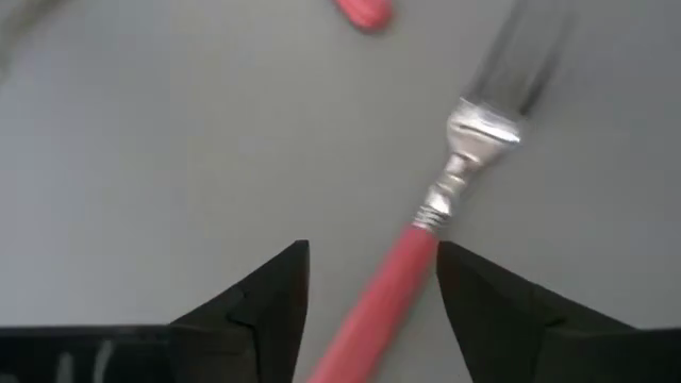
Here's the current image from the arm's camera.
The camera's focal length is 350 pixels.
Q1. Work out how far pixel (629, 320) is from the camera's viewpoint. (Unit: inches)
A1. Around 4.5 inches

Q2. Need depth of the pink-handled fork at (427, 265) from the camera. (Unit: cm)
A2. Around 13.0 centimetres

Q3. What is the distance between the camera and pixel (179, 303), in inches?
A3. Around 6.0 inches

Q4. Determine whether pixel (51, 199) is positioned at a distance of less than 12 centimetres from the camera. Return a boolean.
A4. False

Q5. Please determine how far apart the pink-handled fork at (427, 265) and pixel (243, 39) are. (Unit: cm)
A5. Around 14.8 centimetres

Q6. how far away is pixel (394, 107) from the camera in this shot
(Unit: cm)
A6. Around 15.4 centimetres

